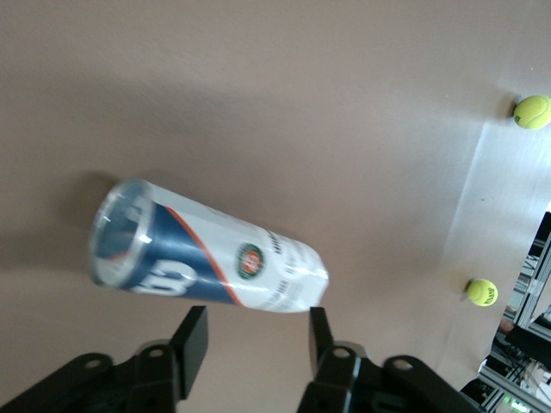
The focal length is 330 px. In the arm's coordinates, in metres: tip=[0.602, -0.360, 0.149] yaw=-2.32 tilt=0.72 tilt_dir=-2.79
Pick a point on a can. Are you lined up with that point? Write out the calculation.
Can: pixel (207, 260)
Going straight down, the gripper lands at: (186, 267)
Gap right in the picture ~ 0.016 m
Gap up in the picture ~ -0.001 m
Picture right, in the arm's axes = (cos(yaw), sin(yaw)) = (cos(-2.32), sin(-2.32)) = (-0.681, -0.732)
Picture up, in the arm's axes = (-sin(yaw), cos(yaw)) = (0.732, -0.681)
Move = gap right * picture right + gap up * picture up = 0.016 * (-0.681, -0.732) + (-0.001) * (0.732, -0.681) = (-0.012, -0.011) m
Goal = tip + move = (0.602, -0.360) + (-0.012, -0.011) = (0.590, -0.371) m
Length of the move = sqrt((-0.012)**2 + (-0.011)**2) = 0.016 m
Lined up (within 0.02 m)? 0.016 < 0.02, so yes
